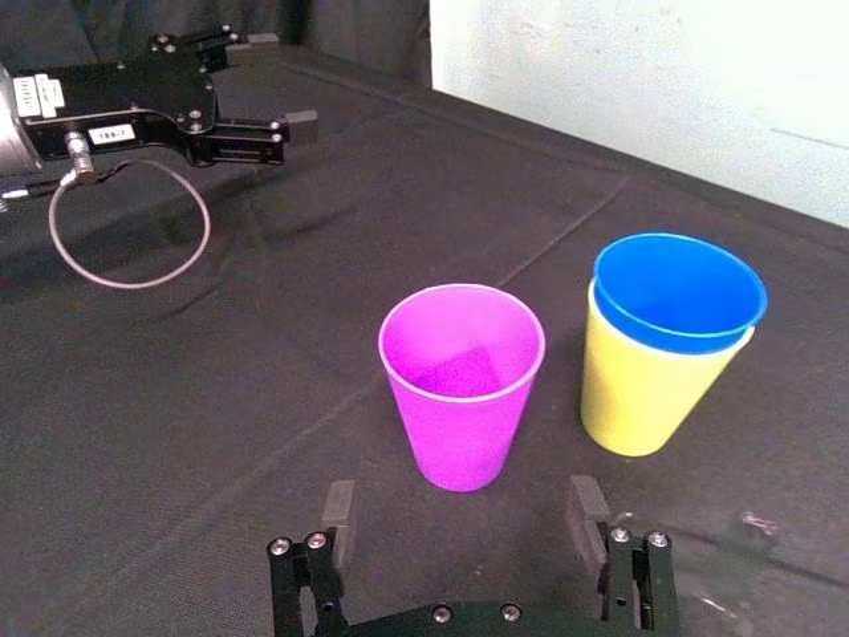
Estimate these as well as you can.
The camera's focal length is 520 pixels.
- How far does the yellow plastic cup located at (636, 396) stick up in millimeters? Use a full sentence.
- The yellow plastic cup located at (636, 396) stands 79 mm high.
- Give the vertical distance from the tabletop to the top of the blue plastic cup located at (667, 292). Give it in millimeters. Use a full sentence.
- The top of the blue plastic cup located at (667, 292) is 93 mm above the tabletop.
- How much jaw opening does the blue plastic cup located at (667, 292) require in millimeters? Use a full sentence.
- The width across the blue plastic cup located at (667, 292) works out to 63 mm.
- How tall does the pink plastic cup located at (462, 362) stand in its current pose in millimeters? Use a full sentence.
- In this pose, the height of the pink plastic cup located at (462, 362) is 81 mm.
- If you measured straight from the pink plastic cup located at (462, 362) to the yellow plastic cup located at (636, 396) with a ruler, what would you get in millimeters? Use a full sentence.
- From the pink plastic cup located at (462, 362) to the yellow plastic cup located at (636, 396) it is 80 mm.
